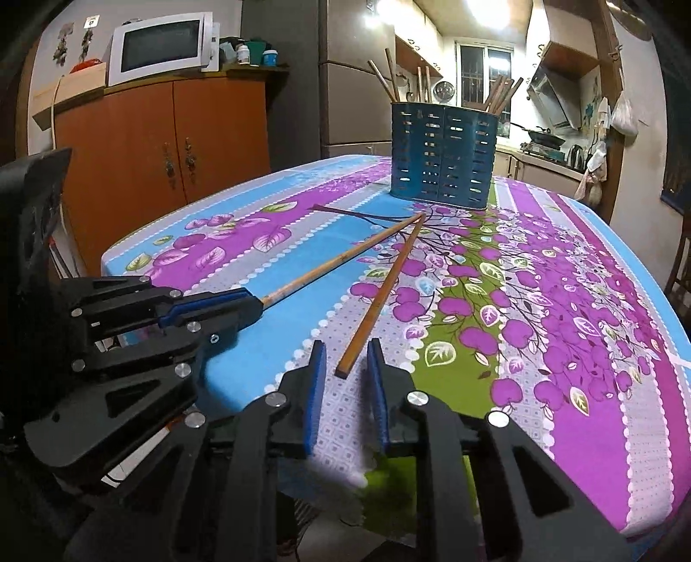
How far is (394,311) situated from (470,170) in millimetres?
259

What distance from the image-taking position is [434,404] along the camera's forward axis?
0.074 meters

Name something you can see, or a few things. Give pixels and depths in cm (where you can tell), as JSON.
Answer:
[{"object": "blue perforated utensil holder", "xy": [443, 154], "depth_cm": 30.4}, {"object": "orange cabinet", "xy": [164, 151], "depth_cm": 61.9}, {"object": "tall fridge", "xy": [354, 87], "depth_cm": 89.1}, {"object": "microwave", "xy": [160, 46]}]

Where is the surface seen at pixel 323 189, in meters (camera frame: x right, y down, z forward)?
(-0.039, -0.157, 0.414)

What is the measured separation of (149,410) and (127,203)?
33.12 inches

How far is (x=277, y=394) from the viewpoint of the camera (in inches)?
3.22

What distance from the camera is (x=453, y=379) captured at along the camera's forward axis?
119mm

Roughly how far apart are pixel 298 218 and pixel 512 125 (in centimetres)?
373.7

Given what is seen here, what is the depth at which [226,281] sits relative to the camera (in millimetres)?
196

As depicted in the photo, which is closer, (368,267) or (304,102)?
(368,267)

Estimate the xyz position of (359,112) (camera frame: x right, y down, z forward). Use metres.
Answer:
(0.053, -0.752, 0.976)

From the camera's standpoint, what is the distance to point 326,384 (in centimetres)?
12.1

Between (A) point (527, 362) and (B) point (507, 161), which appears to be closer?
(A) point (527, 362)

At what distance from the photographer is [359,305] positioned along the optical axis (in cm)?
16.9

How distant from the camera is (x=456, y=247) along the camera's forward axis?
0.770 ft

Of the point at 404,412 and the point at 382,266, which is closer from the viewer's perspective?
the point at 404,412

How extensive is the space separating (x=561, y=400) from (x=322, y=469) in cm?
12.5

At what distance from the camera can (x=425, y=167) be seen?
0.325 m
